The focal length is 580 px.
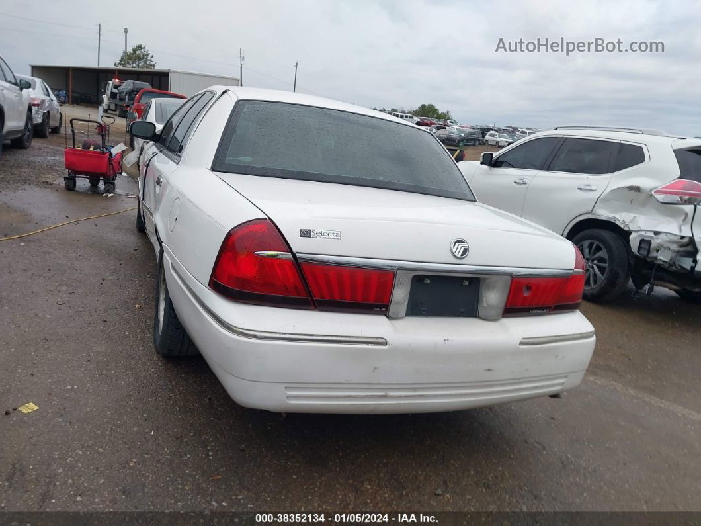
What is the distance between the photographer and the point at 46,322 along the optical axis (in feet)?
12.1

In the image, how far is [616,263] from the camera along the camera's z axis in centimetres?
544

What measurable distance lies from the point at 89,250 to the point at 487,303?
14.1 ft

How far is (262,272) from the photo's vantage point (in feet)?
7.03

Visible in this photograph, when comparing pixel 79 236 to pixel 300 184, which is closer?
pixel 300 184

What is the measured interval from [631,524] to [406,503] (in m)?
0.95

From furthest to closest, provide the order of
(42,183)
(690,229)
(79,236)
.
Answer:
(42,183) → (79,236) → (690,229)

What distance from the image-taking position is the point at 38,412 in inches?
105

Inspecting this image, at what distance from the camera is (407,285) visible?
7.51 feet

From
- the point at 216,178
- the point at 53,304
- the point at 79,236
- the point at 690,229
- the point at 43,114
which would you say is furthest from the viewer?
the point at 43,114

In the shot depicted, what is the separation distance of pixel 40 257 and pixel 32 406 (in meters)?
2.70

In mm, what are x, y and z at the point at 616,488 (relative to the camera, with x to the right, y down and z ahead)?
(1212, 1030, 2627)

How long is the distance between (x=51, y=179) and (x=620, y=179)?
8098 mm

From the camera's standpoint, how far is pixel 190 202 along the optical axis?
2.68m

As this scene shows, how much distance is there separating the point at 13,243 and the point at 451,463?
4568mm

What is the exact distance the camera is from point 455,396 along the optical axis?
7.80ft

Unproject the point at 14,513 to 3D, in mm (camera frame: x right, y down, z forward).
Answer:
(-1185, 885, 2031)

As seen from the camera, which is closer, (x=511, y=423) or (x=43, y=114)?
(x=511, y=423)

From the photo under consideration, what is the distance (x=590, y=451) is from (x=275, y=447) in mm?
1605

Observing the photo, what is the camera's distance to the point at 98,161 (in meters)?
8.10

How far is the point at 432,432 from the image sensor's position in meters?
2.94

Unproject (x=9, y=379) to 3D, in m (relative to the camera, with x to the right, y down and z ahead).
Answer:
(-1.74, 0.59, 2.94)

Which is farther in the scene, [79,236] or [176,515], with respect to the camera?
[79,236]
